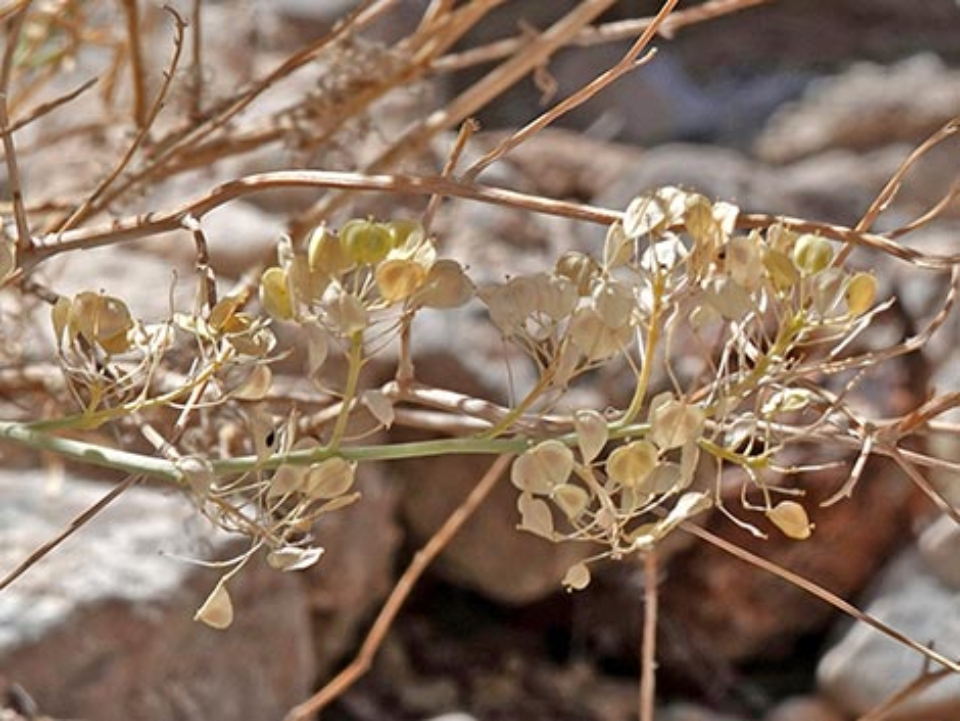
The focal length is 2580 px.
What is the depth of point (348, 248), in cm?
33.4
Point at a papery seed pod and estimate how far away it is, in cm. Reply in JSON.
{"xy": [101, 321], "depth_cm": 35.1}
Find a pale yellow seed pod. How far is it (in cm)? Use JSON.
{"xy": [542, 468], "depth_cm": 33.6}
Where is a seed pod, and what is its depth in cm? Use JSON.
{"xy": [446, 286], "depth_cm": 34.3}
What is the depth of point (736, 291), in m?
0.339
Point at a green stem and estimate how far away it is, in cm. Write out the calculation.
Position in the image: (348, 389)
Edge pixels: (336, 450), (360, 333)
Size in the image = sqrt((360 - 336)^2 + (450 - 333)^2) = 119 px
Physical size: about 1.6 cm
Depth = focal length * physical size / size in the image = 2580 * 1.6 / 119 = 34.7 cm
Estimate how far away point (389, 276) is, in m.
0.332
